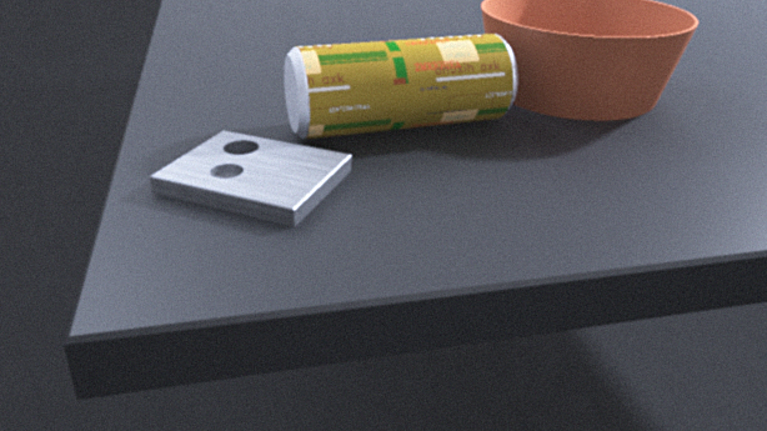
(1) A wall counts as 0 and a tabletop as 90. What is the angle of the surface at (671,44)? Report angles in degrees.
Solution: About 13 degrees.
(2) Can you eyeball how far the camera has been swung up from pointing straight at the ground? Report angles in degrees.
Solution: About 60 degrees.
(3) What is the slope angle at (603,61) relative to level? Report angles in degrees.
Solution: About 77 degrees.
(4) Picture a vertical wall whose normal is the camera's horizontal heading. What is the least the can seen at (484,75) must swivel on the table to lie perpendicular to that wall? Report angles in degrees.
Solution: About 71 degrees.
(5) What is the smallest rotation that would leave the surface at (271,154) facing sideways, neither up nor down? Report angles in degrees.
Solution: About 90 degrees.
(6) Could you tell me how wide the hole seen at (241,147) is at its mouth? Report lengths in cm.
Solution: About 2 centimeters.
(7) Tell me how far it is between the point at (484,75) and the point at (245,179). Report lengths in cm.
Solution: About 15 centimeters.
